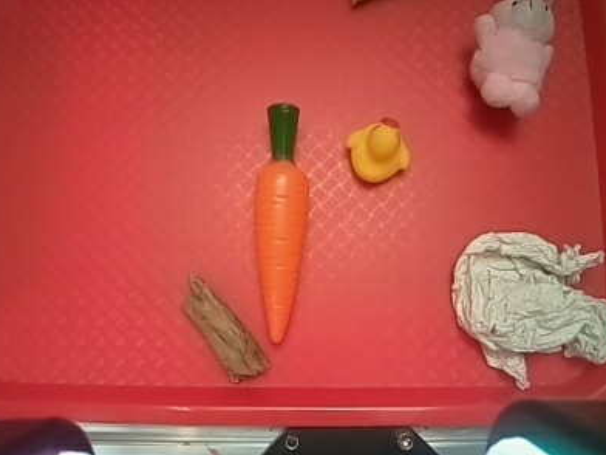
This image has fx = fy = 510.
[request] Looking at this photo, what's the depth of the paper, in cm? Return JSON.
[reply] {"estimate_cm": 26.4}
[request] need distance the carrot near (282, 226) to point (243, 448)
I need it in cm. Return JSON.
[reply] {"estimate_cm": 12.6}
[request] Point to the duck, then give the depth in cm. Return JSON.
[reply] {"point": [377, 150], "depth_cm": 28.6}
